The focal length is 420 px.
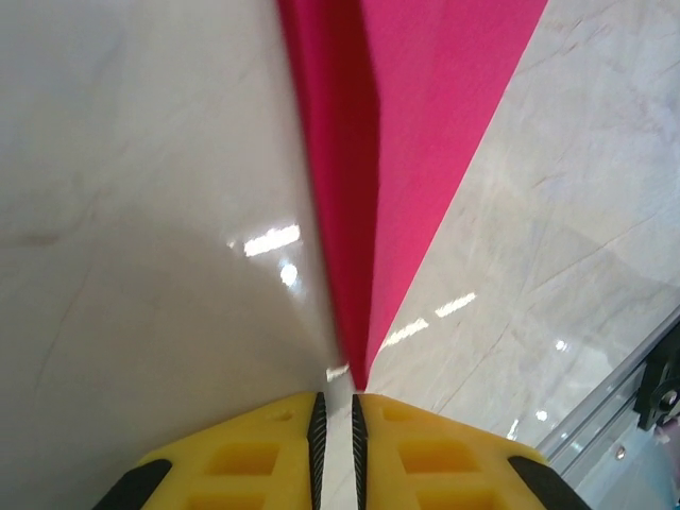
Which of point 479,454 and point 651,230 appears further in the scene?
point 651,230

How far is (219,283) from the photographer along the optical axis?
0.070 metres

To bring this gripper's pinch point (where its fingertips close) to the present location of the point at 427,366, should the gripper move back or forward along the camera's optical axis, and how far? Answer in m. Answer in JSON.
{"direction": "forward", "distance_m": 0.023}

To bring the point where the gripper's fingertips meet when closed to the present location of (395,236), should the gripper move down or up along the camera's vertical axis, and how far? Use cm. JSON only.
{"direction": "up", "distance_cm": 3.9}

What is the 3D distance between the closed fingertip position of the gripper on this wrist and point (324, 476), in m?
0.023

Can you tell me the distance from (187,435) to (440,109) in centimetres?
8.0

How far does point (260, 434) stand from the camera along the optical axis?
7.2 centimetres

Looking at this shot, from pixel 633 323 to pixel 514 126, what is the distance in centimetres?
18.4

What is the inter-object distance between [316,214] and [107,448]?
5.2cm

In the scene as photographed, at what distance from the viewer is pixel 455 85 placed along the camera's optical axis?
3.42 inches

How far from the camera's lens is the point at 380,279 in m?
0.091

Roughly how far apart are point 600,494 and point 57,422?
1.258 ft

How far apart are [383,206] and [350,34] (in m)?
0.032

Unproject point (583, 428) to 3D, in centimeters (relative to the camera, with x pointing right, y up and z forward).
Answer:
(14.1, -9.7, 23.3)

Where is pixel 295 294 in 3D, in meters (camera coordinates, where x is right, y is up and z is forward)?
(-0.007, -0.007, 0.080)

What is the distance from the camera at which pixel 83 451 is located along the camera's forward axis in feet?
0.211

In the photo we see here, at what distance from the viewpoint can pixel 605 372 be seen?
0.223 meters

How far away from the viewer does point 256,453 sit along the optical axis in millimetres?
72

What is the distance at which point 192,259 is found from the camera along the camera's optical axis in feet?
0.215

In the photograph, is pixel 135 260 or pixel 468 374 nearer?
pixel 135 260

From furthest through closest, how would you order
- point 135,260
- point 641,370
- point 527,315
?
point 641,370 > point 527,315 > point 135,260

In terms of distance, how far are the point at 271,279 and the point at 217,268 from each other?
11 millimetres

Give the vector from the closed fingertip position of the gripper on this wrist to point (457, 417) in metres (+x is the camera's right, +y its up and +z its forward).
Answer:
(0.040, -0.018, 0.044)

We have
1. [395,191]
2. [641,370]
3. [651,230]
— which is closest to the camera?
[395,191]

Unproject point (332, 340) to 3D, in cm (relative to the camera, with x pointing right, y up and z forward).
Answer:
(0.0, -1.8, 9.0)

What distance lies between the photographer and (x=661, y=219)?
0.658ft

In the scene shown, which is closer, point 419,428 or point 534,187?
point 419,428
